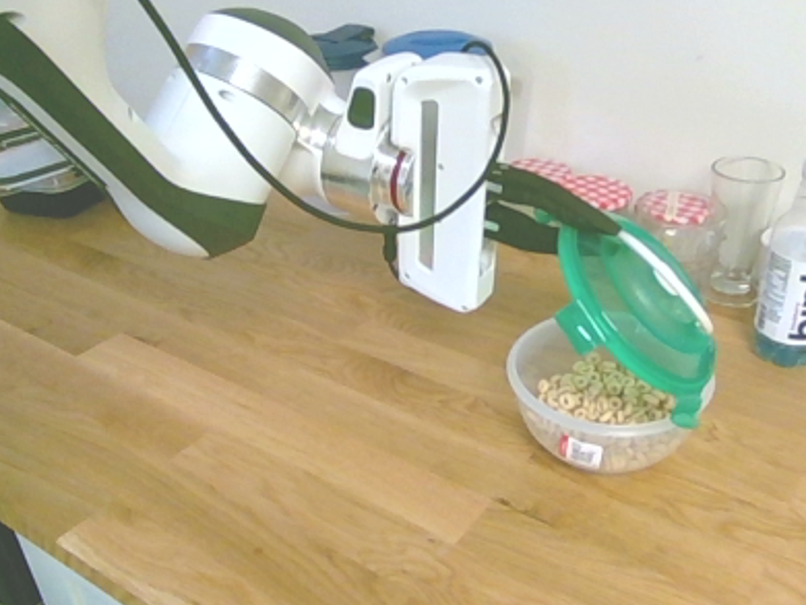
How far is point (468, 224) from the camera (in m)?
0.60
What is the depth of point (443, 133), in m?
0.57
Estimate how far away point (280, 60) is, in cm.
54.9
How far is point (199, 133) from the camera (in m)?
0.53
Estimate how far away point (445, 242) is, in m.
0.62
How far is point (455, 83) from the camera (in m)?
0.55
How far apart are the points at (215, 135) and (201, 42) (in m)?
0.07
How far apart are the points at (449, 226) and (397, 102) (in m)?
0.10
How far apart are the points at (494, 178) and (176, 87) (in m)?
0.22
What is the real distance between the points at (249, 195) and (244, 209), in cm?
1.0
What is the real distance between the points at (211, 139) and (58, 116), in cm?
11.6
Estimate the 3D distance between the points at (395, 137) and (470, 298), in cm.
14.0
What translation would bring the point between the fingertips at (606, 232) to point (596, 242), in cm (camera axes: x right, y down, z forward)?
-0.8, 0.8, -0.5
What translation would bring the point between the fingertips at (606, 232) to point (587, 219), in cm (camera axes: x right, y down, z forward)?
-1.4, -0.8, -1.1
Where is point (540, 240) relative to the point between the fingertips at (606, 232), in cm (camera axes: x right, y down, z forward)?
-4.6, 0.5, 1.6
